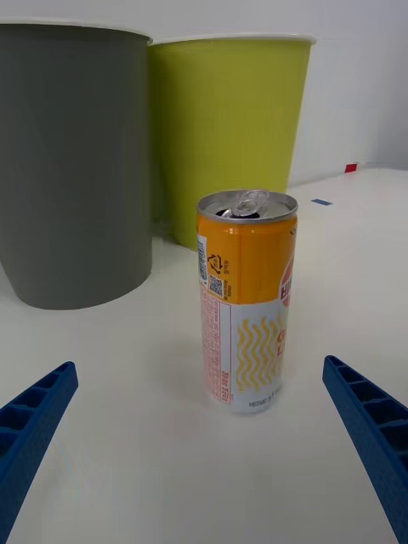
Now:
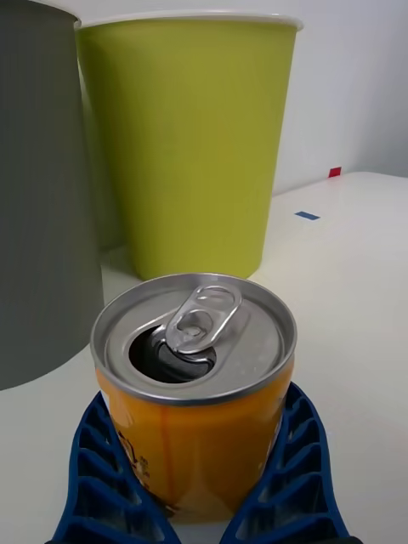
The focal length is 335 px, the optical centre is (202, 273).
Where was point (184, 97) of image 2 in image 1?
[223, 96]
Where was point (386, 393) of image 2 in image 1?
[369, 317]
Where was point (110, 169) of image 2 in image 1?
[161, 152]
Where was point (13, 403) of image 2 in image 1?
[92, 315]
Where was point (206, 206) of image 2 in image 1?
[236, 181]
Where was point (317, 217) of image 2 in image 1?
[330, 203]
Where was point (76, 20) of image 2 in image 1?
[149, 39]
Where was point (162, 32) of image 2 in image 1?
[210, 49]
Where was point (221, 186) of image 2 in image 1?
[248, 166]
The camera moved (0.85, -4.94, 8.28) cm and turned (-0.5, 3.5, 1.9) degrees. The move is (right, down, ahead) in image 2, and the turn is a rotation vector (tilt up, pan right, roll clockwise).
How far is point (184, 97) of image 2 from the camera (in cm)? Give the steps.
In image 1: (223, 96)
Lens distortion: small
Without the rotation = (223, 96) rotated by (0.5, -3.5, -1.9) degrees = (197, 92)
Disparity in x = 197 - 184 = 13 px
Pixels from centre = 197 - 202 = -5 px
Depth = (focal length * move right - pixels from centre * move ahead) / disparity = (335 * 0.85 - (-5) * 8.28) / 13 = (284.75 - (-41.4)) / 13 = 326.15 / 13 = 25.1 cm
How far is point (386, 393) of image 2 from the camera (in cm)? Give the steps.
In image 1: (369, 317)
Lens distortion: small
Without the rotation = (369, 317) rotated by (0.5, -3.5, -1.9) degrees = (345, 308)
Disparity in y = 308 - 393 = -85 px
Pixels from centre = 308 - 273 = 35 px
Depth = (focal length * move down - pixels from centre * move ahead) / disparity = (335 * (-4.94) - 35 * 8.28) / (-85) = (-1654.9 - 289.8) / (-85) = -1944.7 / (-85) = 22.9 cm
